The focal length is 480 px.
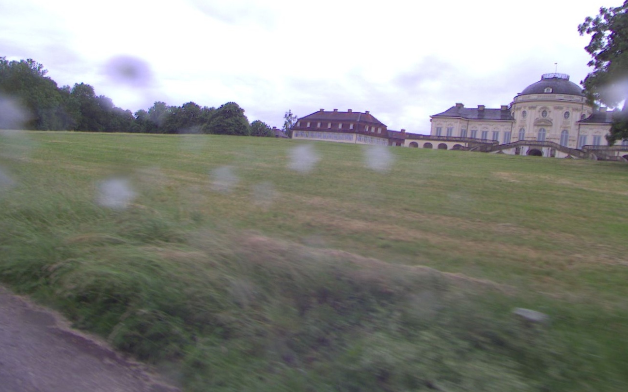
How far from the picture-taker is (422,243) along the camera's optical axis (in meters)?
7.70

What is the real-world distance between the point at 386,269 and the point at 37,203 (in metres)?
5.30

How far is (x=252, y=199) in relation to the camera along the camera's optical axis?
11.7 meters

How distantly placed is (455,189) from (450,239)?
24.1ft

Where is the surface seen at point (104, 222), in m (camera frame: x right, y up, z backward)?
(-2.69, -0.33, -6.26)

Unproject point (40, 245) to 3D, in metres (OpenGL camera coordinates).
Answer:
(-3.61, -0.62, -6.46)

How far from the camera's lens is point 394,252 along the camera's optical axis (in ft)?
22.8

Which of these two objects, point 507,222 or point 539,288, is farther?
point 507,222

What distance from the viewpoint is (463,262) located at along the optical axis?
676 cm

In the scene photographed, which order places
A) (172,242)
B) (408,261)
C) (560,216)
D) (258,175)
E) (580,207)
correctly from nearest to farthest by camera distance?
(172,242)
(408,261)
(560,216)
(580,207)
(258,175)

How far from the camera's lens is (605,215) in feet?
39.8

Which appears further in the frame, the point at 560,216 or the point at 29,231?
the point at 560,216

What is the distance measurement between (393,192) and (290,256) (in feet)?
30.3

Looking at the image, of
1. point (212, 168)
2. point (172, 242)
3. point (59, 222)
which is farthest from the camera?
point (212, 168)

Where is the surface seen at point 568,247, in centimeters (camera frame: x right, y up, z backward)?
(449, -87, -828)

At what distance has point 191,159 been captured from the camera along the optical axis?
22.7 meters

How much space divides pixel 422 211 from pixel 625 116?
1126 inches

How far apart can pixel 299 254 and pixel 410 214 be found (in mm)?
5993

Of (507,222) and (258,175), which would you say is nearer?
(507,222)

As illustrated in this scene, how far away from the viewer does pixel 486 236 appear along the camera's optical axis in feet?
28.4

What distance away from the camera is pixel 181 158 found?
76.3 ft

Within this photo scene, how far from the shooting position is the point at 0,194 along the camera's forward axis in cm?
764

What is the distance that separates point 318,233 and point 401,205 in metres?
4.08
